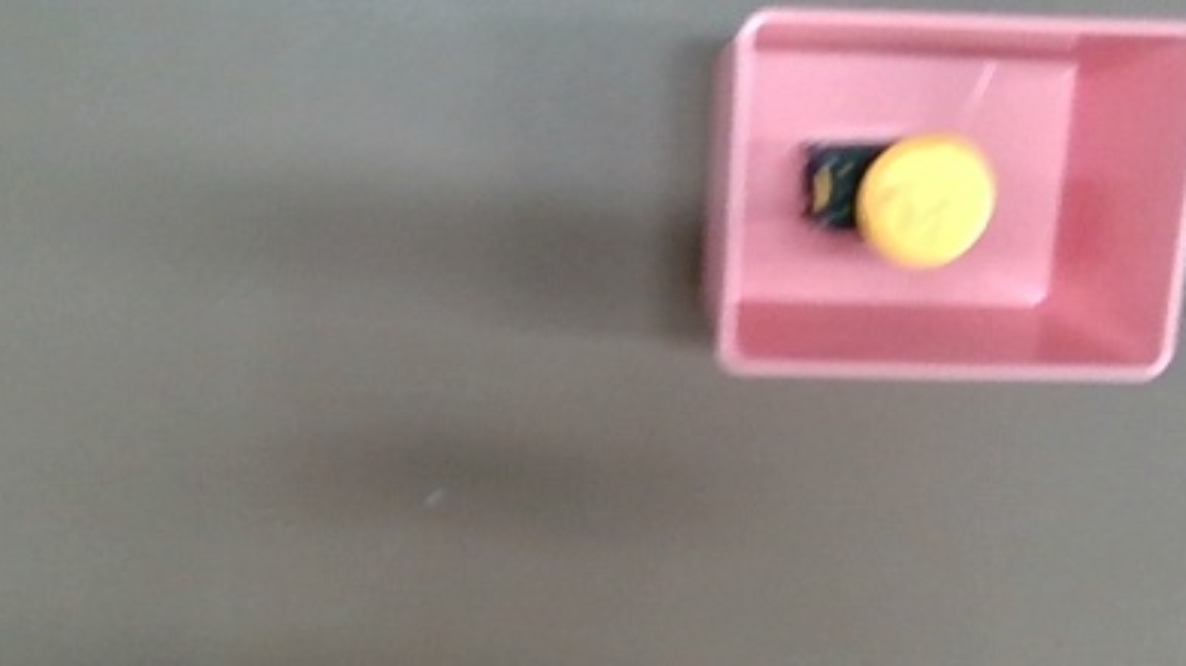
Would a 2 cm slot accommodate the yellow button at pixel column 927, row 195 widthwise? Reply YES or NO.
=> NO
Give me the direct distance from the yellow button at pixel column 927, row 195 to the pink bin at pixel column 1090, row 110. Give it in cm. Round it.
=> 11 cm
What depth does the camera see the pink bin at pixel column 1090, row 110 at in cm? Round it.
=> 41 cm
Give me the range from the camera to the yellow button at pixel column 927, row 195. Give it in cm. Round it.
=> 34 cm
